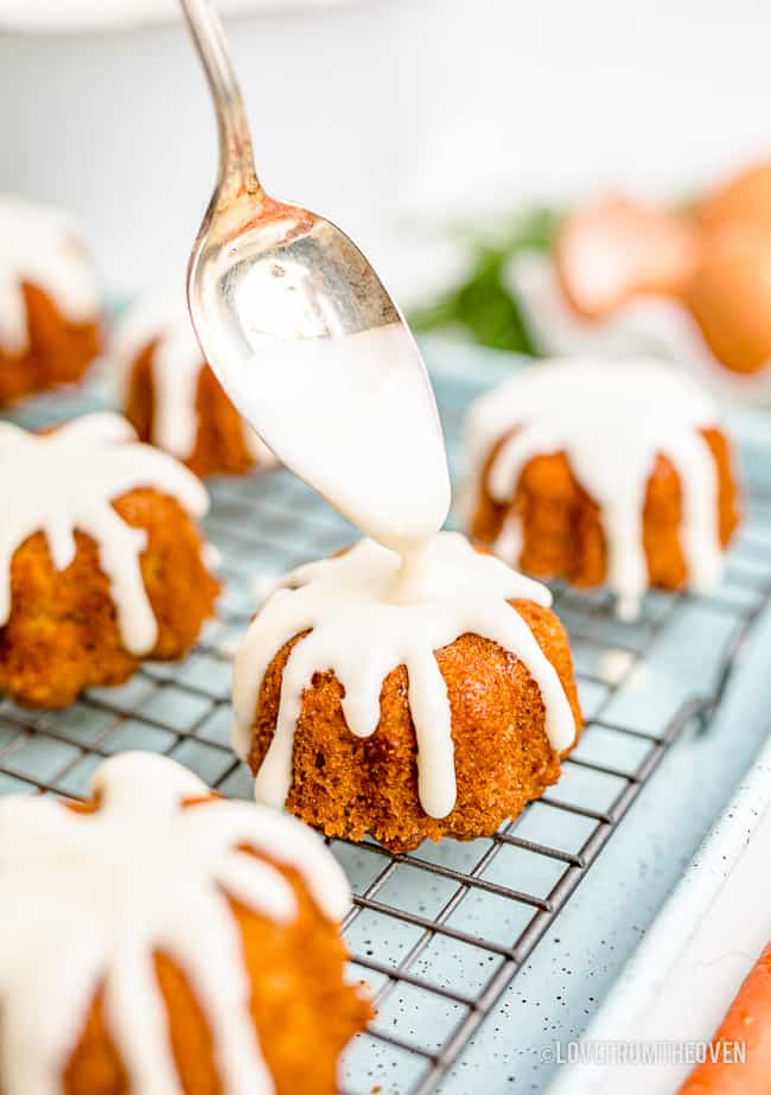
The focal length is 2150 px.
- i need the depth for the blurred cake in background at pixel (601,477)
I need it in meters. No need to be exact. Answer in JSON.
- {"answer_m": 0.47}
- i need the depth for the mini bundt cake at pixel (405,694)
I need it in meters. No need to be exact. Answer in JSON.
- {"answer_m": 0.39}
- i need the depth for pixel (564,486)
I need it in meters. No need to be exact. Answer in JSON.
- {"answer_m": 0.47}
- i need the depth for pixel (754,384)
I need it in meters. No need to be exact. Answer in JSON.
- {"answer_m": 0.57}
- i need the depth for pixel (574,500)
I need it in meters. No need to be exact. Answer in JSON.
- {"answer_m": 0.48}
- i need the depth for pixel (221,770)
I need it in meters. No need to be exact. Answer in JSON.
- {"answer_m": 0.43}
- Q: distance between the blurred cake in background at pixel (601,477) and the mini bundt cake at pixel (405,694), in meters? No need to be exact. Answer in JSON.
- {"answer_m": 0.10}
